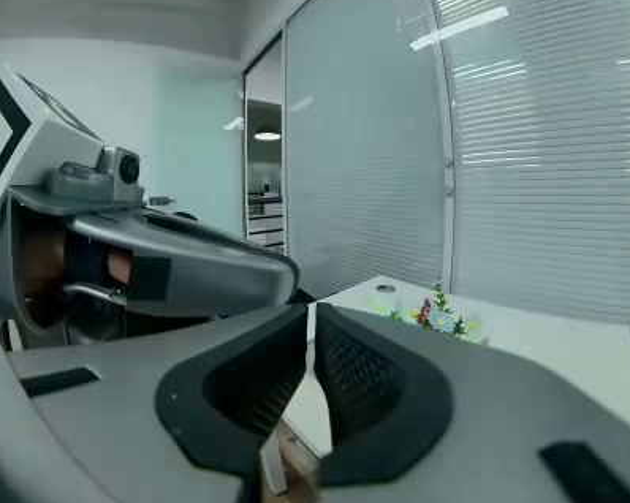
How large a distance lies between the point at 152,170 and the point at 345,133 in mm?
1821

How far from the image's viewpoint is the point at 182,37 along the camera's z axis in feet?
5.221

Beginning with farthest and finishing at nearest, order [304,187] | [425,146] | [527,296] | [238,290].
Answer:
[304,187] → [425,146] → [527,296] → [238,290]

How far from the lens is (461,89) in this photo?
1.986 feet

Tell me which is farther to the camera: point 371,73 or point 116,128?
point 116,128

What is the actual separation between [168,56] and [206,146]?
1.013m

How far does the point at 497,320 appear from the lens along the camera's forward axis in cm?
54.4

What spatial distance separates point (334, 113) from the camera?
3.592 ft

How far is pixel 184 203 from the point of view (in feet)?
6.835

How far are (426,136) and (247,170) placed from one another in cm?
199.4

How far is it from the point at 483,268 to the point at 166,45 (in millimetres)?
2979

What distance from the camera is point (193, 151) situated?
6.584 feet

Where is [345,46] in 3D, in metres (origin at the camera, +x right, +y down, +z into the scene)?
(0.162, -1.025, 0.921)

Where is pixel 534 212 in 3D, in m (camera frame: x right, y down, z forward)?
(0.642, -0.075, 0.554)

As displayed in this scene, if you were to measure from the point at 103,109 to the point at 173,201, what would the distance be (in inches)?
42.36

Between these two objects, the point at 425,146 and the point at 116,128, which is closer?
the point at 425,146

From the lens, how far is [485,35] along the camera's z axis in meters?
0.469

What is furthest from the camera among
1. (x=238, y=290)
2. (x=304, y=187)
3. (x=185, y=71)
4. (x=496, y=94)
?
(x=185, y=71)

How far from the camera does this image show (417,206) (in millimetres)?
862

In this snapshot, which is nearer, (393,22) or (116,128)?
(393,22)

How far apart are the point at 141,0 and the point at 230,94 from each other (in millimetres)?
1443

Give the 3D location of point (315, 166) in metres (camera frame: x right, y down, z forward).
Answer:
(0.004, -0.479, 1.304)

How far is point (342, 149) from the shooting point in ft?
3.629
